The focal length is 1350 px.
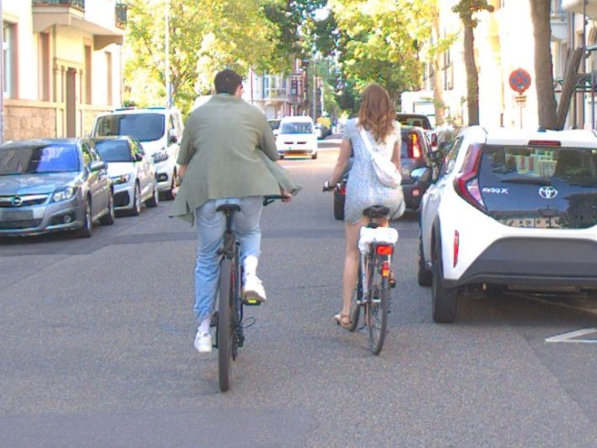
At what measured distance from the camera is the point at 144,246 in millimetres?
18730

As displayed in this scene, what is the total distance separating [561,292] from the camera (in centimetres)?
1062

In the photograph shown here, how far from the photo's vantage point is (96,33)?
42957mm

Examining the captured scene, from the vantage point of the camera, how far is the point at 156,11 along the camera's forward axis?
67.6 metres

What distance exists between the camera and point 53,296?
44.6 ft

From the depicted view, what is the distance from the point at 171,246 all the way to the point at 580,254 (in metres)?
8.98

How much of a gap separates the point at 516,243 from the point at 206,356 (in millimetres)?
3071

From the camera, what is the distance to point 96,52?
148 feet

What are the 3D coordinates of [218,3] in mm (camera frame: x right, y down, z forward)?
(-3955, -10436, 67320)

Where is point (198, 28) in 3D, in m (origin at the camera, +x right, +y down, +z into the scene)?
(-4.98, -9.24, 67.36)

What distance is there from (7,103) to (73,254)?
16.0 meters

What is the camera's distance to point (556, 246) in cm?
1236

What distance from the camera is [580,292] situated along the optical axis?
10487 mm

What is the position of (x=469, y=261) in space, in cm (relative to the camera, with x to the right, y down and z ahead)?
(131, 28, 1034)

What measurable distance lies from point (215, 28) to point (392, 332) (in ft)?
190

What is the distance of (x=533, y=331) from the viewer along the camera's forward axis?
34.6ft
